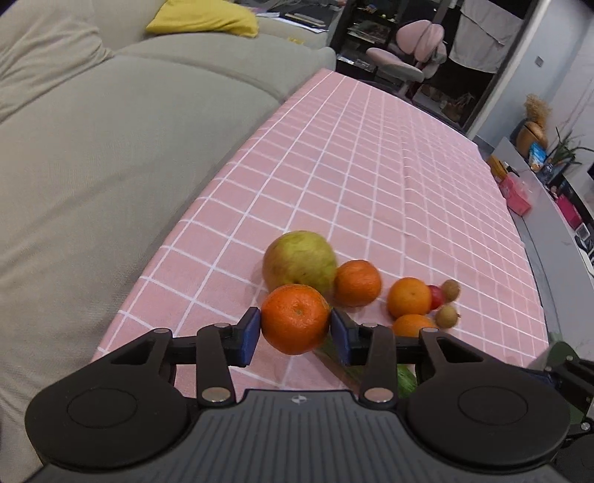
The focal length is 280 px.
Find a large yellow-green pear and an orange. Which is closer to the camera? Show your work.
Large yellow-green pear: at (300, 257), depth ≈ 20.9 cm
Orange: at (296, 312), depth ≈ 13.4 cm
Comparison: 13.4 < 20.9
Closer to the camera: orange
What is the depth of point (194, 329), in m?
0.207
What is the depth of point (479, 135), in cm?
228.1
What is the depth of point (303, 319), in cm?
13.3
